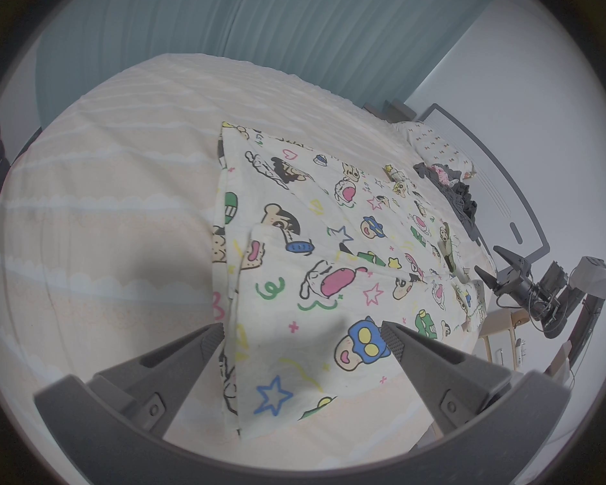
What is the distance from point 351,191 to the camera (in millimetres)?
249

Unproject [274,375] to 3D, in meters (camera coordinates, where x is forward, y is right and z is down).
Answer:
(0.082, -0.016, 0.079)

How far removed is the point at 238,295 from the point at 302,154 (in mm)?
218

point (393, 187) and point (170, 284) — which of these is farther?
point (393, 187)

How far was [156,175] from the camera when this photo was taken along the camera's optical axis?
0.409ft

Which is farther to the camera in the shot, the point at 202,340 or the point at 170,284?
the point at 170,284

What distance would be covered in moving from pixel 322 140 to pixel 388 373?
390 millimetres

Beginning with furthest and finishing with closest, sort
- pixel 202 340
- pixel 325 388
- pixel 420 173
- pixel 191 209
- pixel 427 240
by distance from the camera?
pixel 420 173, pixel 427 240, pixel 191 209, pixel 325 388, pixel 202 340

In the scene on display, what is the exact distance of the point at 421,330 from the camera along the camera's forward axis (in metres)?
0.164

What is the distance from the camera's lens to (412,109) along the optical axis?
118.6 centimetres

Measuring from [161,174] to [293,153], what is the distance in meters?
0.172

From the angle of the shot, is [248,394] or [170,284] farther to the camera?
[170,284]

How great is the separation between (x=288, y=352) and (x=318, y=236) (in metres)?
0.097

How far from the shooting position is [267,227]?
137 millimetres

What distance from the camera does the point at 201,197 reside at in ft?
0.447

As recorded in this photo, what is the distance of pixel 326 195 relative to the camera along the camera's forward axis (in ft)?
0.673

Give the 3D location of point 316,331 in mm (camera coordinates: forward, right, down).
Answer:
(108, 10, 62)

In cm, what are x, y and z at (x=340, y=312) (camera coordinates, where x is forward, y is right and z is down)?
(12.3, 3.0, 5.5)

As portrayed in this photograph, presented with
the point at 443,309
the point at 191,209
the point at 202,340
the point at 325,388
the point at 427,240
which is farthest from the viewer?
the point at 427,240

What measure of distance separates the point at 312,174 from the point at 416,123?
1512 mm

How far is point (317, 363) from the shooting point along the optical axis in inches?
3.79

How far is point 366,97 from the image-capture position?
48.54 inches

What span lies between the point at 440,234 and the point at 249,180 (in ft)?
1.457
